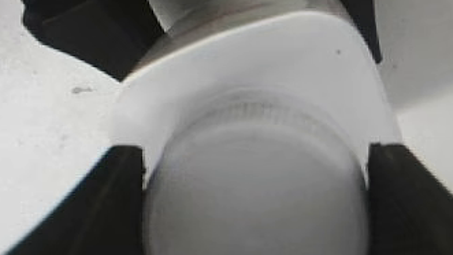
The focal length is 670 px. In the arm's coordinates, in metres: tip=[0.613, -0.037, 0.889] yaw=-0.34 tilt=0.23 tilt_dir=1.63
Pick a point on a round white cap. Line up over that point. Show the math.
Round white cap: at (255, 225)
Spot straight below the gripper: (258, 197)
Error right in the image ≈ 0.000 m
Error up in the image ≈ 0.003 m
Image right, in the arm's axes = (cos(yaw), sin(yaw)) = (cos(-0.34), sin(-0.34)) = (0.943, -0.333)
Image up, in the arm's axes = (-sin(yaw), cos(yaw)) = (0.333, 0.943)
Move = error right · image right + error up · image up = 0.000 · (0.943, -0.333) + 0.003 · (0.333, 0.943) = (0.001, 0.003) m
Target = tip + move = (0.613, -0.037) + (0.001, 0.003) = (0.614, -0.034) m
Distance to move = √(0.001² + 0.003²) = 0.003 m
Already lined up (within 0.02 m)? 0.003 < 0.02, so yes
